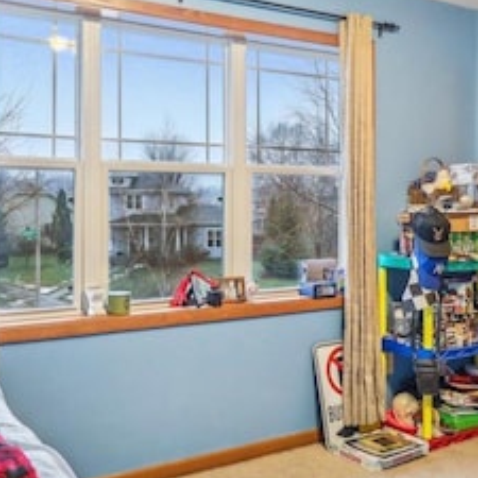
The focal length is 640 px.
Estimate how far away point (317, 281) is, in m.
3.52
